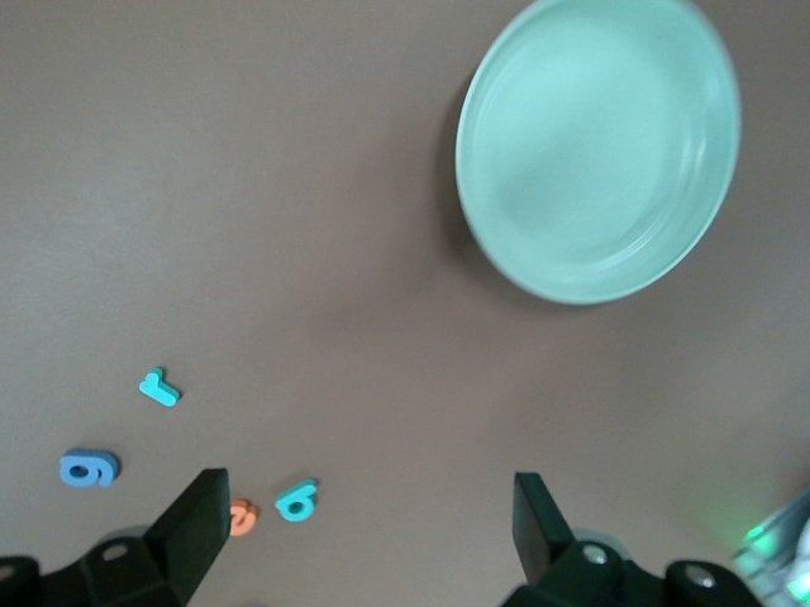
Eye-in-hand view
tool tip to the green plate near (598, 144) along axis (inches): 7
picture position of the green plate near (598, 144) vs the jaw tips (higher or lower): higher
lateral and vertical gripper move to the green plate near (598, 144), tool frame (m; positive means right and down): (0.14, -0.15)
